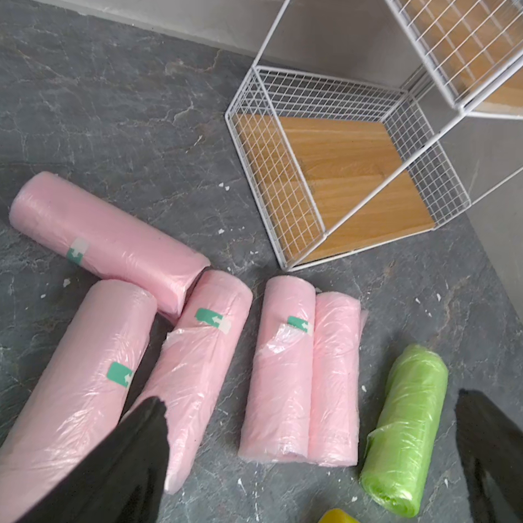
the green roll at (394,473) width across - 5.2 centimeters.
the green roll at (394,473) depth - 30.6 centimeters.
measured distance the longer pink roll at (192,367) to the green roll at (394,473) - 18.9 centimeters.
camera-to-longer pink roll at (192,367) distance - 25.5 centimeters.
